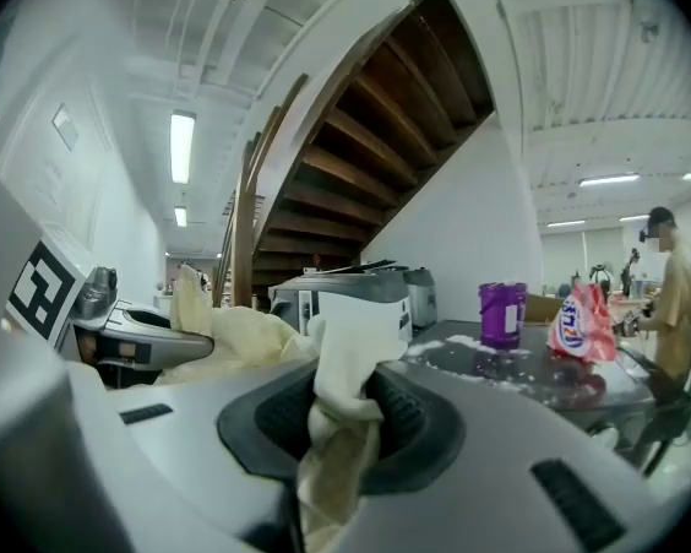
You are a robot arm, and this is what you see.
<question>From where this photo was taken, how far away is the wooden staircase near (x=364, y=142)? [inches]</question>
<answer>about 40.2 in</answer>
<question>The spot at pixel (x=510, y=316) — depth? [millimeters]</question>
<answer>about 442 mm</answer>
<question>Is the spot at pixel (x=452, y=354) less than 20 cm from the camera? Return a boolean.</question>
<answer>false</answer>
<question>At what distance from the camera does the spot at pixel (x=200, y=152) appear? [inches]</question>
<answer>about 62.8 in</answer>
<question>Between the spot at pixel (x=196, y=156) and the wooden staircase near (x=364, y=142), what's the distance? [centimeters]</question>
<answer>about 214.3 cm</answer>
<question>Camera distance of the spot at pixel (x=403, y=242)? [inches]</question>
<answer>about 70.6 in</answer>
